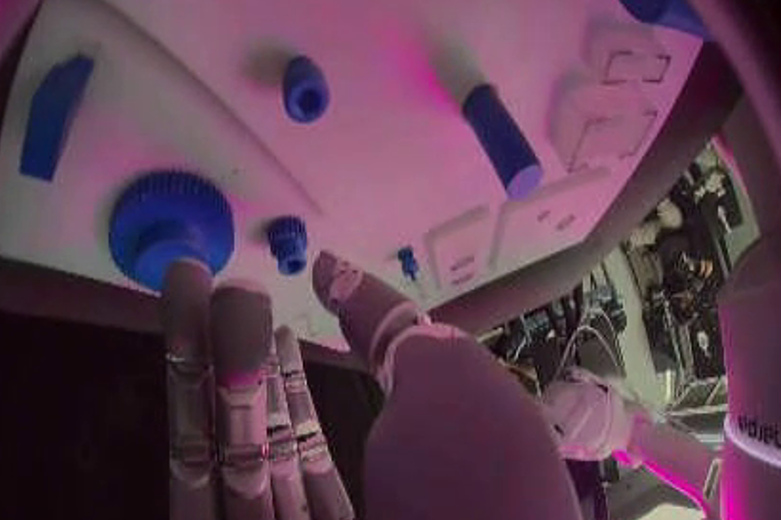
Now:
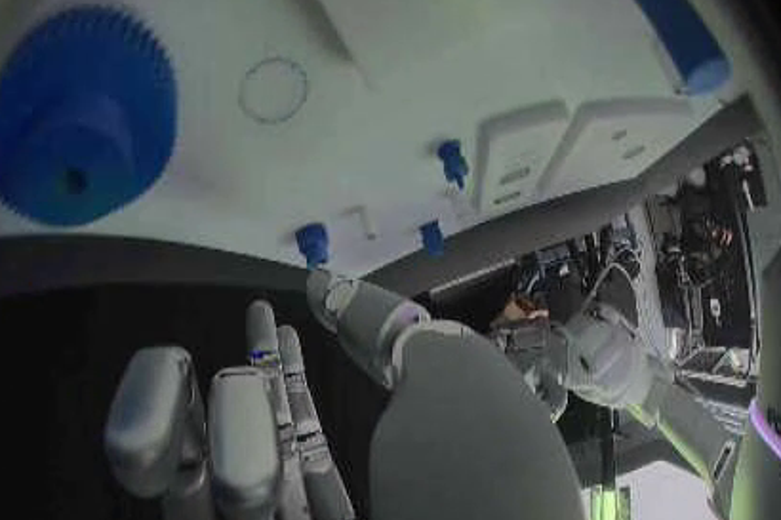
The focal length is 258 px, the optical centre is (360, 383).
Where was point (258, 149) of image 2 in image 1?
[271, 261]
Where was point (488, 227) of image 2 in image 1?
[457, 303]
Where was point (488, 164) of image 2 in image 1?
[438, 258]
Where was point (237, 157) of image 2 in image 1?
[257, 265]
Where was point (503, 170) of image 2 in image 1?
[452, 260]
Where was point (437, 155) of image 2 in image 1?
[397, 257]
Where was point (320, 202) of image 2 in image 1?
[313, 294]
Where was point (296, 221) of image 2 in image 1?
[295, 307]
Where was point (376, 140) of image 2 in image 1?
[350, 252]
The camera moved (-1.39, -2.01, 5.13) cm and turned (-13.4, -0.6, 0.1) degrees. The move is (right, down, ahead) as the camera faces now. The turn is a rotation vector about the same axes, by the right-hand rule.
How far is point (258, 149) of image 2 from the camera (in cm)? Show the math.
Match in image 1: (271, 261)
Lens distortion: too large to triangulate
Depth ≈ 8.7 cm
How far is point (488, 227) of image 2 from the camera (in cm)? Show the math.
Match in image 1: (457, 303)
Lens distortion: too large to triangulate
Depth ≈ 29.6 cm
